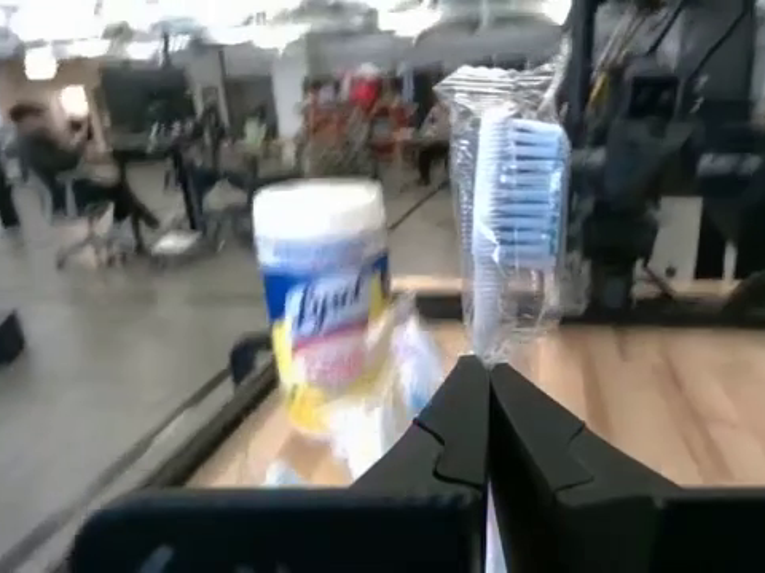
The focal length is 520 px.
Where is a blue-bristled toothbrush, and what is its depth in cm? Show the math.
Position in the image: (518, 206)
Opposite edges: (509, 341), (525, 120)
Size in pixels = √((525 - 509)² + (341 - 120)²) = 222 px
True size ≈ 3.9 cm
Distance = focal length × true size / size in pixels = 520 × 3.9 / 222 = 9.1 cm
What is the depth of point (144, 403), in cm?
205.7
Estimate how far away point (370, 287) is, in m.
0.411
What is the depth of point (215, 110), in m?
4.130
